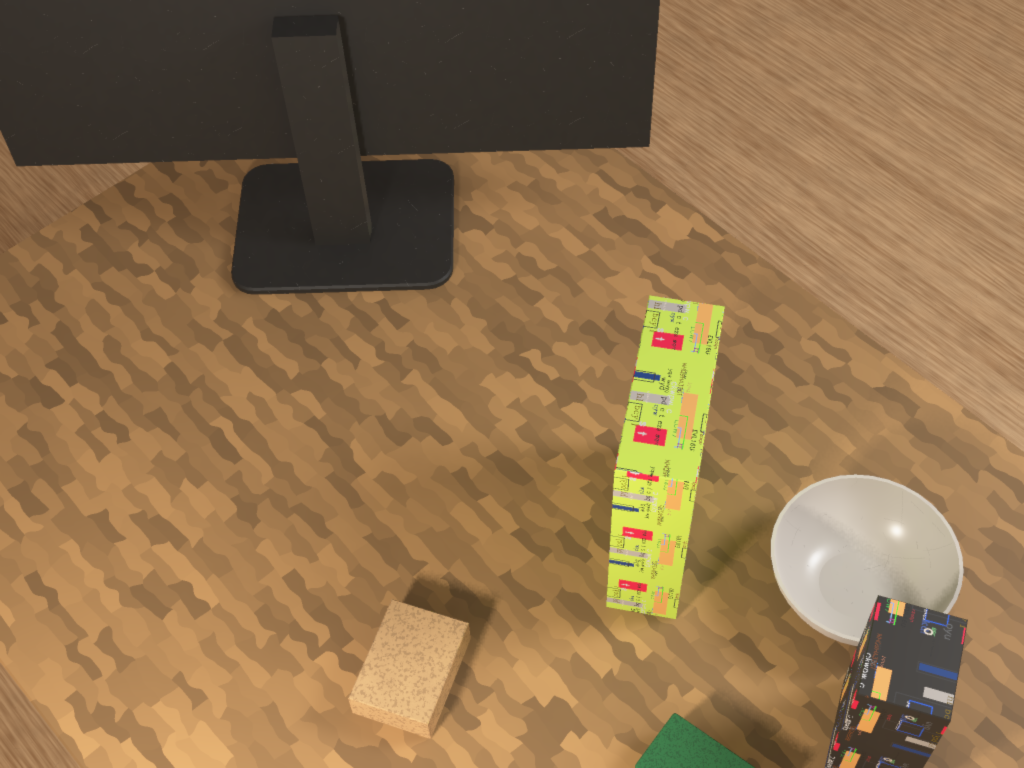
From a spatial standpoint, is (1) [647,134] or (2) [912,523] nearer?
(2) [912,523]

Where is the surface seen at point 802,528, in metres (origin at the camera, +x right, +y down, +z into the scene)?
(0.247, 0.123, 1.222)

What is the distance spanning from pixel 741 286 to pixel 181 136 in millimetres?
554

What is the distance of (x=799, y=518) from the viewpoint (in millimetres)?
1218

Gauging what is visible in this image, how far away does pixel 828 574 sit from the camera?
121.8cm

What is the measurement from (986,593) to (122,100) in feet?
2.872

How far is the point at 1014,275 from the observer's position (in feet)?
7.175

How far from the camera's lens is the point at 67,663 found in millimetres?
1195

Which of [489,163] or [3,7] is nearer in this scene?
[3,7]

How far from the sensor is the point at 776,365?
4.424 ft

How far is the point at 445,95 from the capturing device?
1308mm

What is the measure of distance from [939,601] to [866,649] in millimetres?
182

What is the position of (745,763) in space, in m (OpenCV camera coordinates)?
(0.178, 0.290, 1.097)

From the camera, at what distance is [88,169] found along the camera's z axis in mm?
2367

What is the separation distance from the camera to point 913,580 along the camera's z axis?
120.6 cm

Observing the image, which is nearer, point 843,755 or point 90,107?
point 843,755

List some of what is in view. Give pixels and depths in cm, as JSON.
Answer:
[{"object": "bowl", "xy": [862, 553], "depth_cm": 122.8}]

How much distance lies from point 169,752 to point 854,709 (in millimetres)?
537
